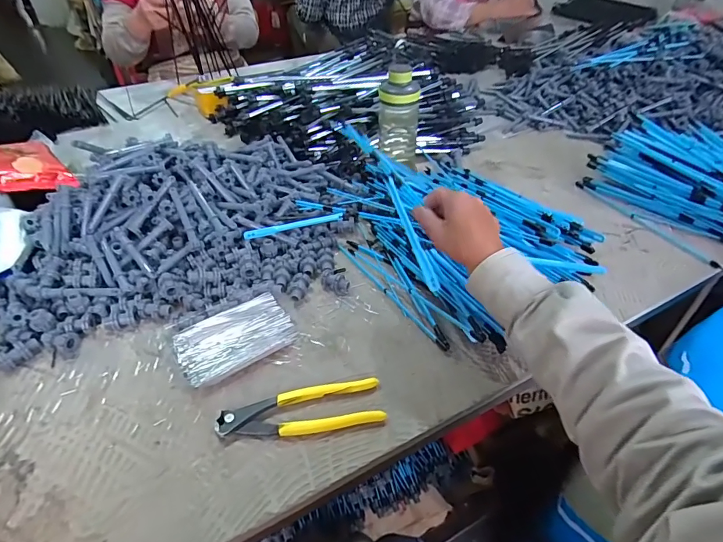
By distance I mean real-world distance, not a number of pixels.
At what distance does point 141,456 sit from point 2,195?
0.513 meters

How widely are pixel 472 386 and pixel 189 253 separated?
40.8 centimetres

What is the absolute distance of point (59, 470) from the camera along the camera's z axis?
0.394 metres

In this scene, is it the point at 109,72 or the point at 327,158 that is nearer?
the point at 327,158

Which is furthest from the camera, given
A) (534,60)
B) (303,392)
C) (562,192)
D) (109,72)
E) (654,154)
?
(109,72)

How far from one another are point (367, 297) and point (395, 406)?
159 mm

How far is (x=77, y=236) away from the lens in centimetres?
57.2

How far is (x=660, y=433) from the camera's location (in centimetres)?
29.3

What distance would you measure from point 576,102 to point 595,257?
0.489m

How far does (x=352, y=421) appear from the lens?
42.1 cm

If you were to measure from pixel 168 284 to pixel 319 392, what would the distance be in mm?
246

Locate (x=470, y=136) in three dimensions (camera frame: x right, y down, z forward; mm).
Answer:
(216, -267, 836)

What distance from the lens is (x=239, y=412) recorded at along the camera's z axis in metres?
0.425

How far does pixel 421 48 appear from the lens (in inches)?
43.10

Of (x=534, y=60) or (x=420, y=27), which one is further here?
(x=420, y=27)

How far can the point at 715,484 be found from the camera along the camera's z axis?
241mm

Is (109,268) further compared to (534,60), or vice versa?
(534,60)

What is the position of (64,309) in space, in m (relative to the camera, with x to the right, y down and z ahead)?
(-0.368, 0.047, 0.524)

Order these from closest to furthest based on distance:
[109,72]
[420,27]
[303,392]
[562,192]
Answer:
[303,392] < [562,192] < [420,27] < [109,72]

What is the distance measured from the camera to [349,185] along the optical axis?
0.694 metres

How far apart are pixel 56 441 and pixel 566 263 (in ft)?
1.980

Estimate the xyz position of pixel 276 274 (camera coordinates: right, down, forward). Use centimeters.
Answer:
(-11.4, 0.5, 56.7)

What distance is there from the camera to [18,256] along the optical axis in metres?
0.540
